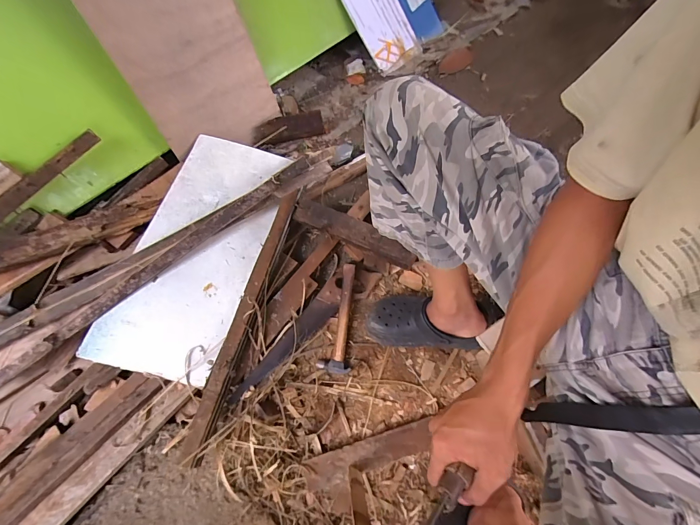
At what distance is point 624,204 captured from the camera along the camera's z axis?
1.088ft

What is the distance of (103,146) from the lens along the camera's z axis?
0.87m

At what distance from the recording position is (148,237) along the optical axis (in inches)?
32.39

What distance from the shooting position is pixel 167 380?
73.2cm

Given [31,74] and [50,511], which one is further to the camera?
[31,74]

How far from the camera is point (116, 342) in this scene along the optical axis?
734 millimetres

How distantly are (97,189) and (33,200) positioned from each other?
0.428ft

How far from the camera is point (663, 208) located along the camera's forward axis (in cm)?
27.4

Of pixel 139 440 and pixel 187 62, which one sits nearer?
pixel 139 440

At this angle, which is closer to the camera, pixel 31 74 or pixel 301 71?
pixel 31 74

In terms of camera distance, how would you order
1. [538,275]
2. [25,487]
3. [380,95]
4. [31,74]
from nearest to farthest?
[538,275] < [380,95] < [25,487] < [31,74]

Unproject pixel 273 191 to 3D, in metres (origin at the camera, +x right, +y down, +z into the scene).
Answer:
(-0.182, -0.169, 0.820)

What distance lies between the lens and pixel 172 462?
2.365 feet

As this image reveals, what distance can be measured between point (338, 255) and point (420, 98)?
49.0 cm

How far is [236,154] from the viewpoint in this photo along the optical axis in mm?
907

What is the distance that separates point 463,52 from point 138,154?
3.517 ft

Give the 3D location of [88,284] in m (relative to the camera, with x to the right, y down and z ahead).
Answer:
(-0.581, 0.050, 0.760)

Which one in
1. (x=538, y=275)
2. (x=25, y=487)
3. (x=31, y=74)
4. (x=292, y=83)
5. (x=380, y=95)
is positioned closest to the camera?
(x=538, y=275)

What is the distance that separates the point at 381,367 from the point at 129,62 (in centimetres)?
87.8

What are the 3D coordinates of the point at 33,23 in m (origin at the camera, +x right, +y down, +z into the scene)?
(-0.681, -0.515, 0.739)

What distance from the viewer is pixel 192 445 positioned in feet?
2.07

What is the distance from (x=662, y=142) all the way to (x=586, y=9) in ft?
4.82

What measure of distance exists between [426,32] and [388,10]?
0.16 m
